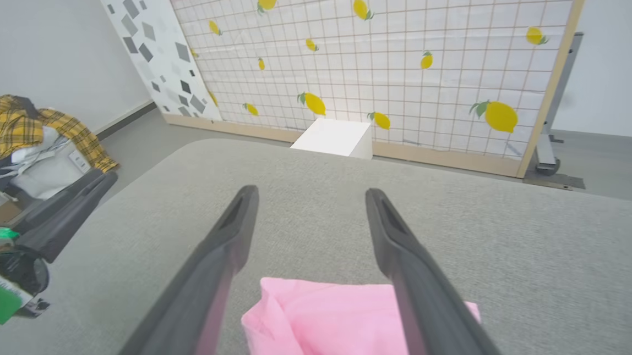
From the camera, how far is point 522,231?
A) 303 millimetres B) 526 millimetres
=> A
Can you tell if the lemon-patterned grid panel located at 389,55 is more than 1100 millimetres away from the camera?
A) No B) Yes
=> A
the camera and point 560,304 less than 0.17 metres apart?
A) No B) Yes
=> A
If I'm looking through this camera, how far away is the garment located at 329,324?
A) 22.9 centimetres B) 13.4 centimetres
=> A
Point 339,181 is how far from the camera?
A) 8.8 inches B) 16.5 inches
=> B
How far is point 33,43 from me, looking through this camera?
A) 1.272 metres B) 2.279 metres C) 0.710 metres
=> A
